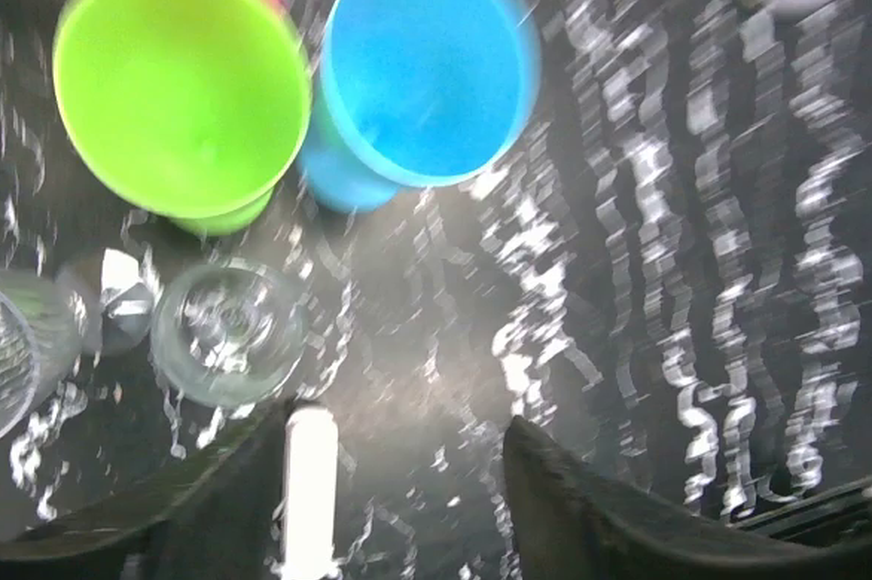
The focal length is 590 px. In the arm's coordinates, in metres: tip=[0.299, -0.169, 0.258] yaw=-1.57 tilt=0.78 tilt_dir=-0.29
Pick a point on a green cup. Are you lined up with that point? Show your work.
Green cup: at (182, 81)
Going straight down, the gripper lands at: (298, 329)
Gap right in the picture ≈ -0.055 m
Gap up in the picture ≈ 0.109 m
Picture right, in the arm's axes = (cos(yaw), sin(yaw)) = (cos(-1.57), sin(-1.57)) = (0.001, -1.000)
Picture up, in the arm's axes = (-sin(yaw), cos(yaw)) = (1.000, 0.001)
Move = gap right * picture right + gap up * picture up = -0.055 * (0.001, -1.000) + 0.109 * (1.000, 0.001) = (0.109, 0.055) m
New position = tip + move = (0.299, -0.169) + (0.109, 0.055) = (0.408, -0.114) m
Distance to move = sqrt(0.109^2 + 0.055^2) = 0.122 m
Lined up (within 0.02 m)? 0.122 >= 0.02, so no
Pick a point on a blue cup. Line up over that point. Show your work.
Blue cup: at (430, 67)
Going straight down, the gripper lands at: (298, 329)
Gap right in the picture ≈ 0.053 m
Gap up in the picture ≈ 0.132 m
Picture right, in the arm's axes = (cos(yaw), sin(yaw)) = (cos(-1.57), sin(-1.57)) = (0.001, -1.000)
Picture up, in the arm's axes = (-sin(yaw), cos(yaw)) = (1.000, 0.001)
Move = gap right * picture right + gap up * picture up = 0.053 * (0.001, -1.000) + 0.132 * (1.000, 0.001) = (0.132, -0.053) m
New position = tip + move = (0.299, -0.169) + (0.132, -0.053) = (0.431, -0.222) m
Distance to move = sqrt(0.132^2 + (-0.053)^2) = 0.142 m
Lined up before moving (within 0.02 m)? 0.142 >= 0.02, so no
